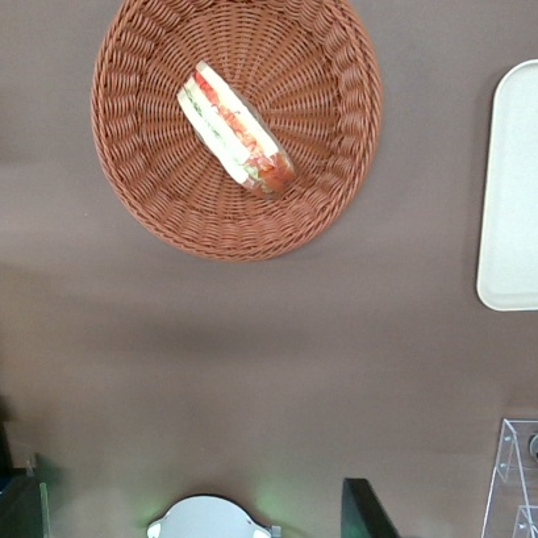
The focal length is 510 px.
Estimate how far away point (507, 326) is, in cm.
61.2
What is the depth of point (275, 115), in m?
0.542
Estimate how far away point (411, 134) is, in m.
0.545
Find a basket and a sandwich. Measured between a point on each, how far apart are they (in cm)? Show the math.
Basket: at (165, 197), depth ≈ 58.1 cm
Sandwich: at (233, 126), depth ≈ 47.4 cm
Gap across the image ≈ 8.8 cm
Depth gap = 58.1 - 47.4 = 10.7 cm
Total distance = √(gap across the image² + depth gap²) = √(8.8² + 10.7²) = 13.9 cm
